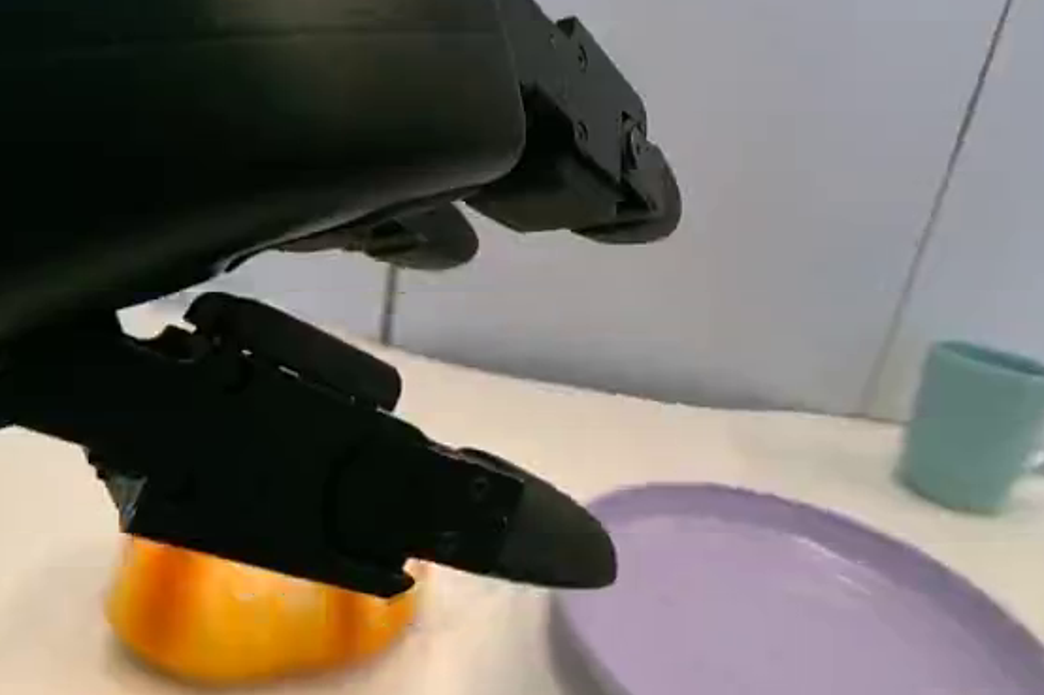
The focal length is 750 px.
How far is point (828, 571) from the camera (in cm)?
35.6
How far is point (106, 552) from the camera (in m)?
0.285
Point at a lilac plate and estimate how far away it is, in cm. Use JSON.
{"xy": [828, 654], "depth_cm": 29.8}
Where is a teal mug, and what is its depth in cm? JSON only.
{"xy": [978, 426], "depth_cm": 45.1}
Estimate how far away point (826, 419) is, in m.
0.595
